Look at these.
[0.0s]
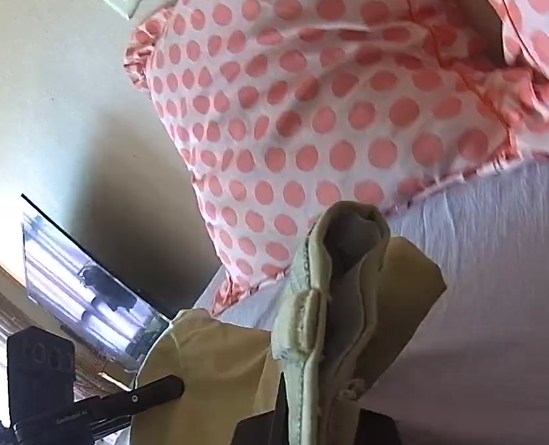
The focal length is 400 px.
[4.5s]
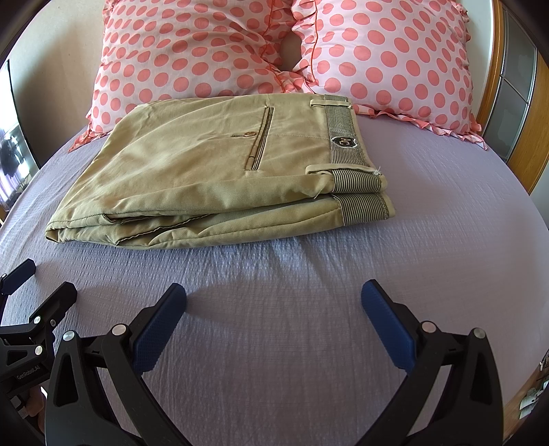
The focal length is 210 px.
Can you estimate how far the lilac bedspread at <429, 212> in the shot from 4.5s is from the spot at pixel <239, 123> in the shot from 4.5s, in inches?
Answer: About 8 inches apart.
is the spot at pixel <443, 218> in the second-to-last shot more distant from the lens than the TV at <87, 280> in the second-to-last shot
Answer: no
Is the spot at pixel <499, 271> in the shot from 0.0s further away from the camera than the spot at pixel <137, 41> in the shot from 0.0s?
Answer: no
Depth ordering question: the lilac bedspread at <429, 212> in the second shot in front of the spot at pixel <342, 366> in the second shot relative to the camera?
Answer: no
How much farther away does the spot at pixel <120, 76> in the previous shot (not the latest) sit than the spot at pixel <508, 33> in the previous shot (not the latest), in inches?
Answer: That's about 17 inches.
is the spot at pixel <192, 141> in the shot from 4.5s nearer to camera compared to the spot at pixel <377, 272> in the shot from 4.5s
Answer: no
